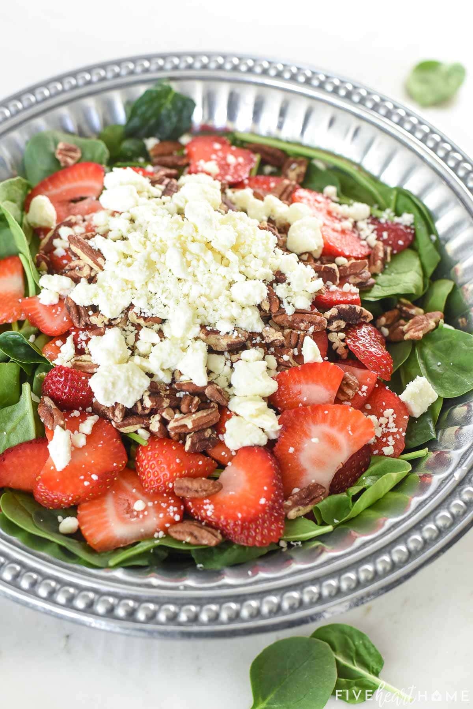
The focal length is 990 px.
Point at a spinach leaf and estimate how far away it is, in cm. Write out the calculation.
Location: (354, 662)
Opposite edges: (331, 623), (371, 691)
Apparent size = √((371 - 331)² + (691 - 623)²) = 79 px
Physical size ≈ 3.5 cm
Distance = focal length × physical size / apparent size = 990 × 3.5 / 79 = 43.9 cm
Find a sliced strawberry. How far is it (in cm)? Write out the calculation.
Location: (127, 513)
Opposite edges: (79, 525), (181, 502)
Apparent size = √((181 - 79)² + (525 - 502)²) = 105 px
Physical size ≈ 4.7 cm
Distance = focal length × physical size / apparent size = 990 × 4.7 / 105 = 44.3 cm
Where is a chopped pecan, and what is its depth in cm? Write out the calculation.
Location: (195, 533)
Opposite edges: (169, 528), (222, 538)
Apparent size = √((222 - 169)² + (538 - 528)²) = 54 px
Physical size ≈ 2.4 cm
Distance = focal length × physical size / apparent size = 990 × 2.4 / 54 = 44.0 cm
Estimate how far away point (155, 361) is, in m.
0.450
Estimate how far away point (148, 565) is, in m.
0.431
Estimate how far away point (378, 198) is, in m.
0.545
